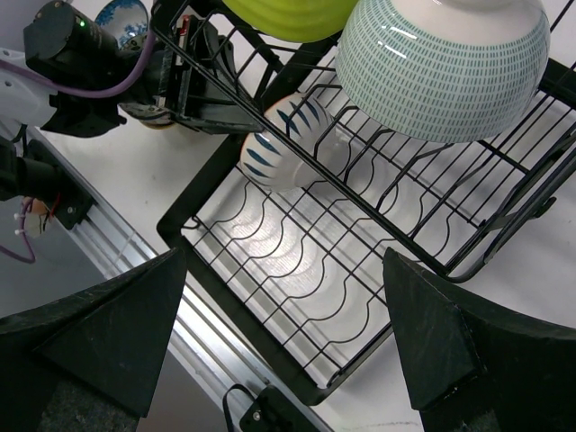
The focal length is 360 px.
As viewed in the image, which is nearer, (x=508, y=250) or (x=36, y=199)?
(x=508, y=250)

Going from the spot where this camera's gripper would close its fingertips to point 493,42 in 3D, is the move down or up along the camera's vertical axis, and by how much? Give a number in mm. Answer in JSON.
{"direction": "up", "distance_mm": 93}

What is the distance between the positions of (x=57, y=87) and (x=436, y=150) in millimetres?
398

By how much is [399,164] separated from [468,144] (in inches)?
2.98

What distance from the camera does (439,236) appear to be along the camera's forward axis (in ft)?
1.252

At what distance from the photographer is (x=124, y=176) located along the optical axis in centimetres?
57.3

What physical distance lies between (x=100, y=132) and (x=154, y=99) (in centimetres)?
10.0

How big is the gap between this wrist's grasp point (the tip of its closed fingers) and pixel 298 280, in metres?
0.291

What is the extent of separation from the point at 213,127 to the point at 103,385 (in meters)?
0.290

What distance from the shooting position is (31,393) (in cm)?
6.6

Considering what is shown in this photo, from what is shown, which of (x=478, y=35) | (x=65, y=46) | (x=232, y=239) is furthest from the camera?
(x=232, y=239)

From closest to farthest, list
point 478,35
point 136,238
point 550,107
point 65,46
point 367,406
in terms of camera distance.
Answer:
point 478,35, point 65,46, point 550,107, point 367,406, point 136,238

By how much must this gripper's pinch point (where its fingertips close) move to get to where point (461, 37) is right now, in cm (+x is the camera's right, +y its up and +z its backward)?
(7.7, 9.4, -0.2)

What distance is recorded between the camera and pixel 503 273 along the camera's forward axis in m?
0.372

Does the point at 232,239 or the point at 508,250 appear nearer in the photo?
the point at 508,250

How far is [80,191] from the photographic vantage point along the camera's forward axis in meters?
0.589

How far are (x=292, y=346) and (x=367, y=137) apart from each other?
26.6cm

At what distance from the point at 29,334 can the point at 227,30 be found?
0.555 metres

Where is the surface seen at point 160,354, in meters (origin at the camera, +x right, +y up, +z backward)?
(-0.047, -0.050, -0.124)

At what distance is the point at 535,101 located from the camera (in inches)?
14.53

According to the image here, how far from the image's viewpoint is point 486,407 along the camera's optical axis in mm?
69

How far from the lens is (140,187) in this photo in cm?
55.9

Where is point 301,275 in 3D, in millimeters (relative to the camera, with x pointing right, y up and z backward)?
(9, -76, -432)

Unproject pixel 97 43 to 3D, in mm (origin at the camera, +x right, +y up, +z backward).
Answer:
(-183, 157, -324)

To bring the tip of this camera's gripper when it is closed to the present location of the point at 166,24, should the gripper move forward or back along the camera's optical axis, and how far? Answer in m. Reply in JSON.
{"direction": "forward", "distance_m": 0.100}

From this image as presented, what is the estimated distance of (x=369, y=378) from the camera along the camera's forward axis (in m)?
0.407

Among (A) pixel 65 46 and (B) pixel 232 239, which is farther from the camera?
(B) pixel 232 239
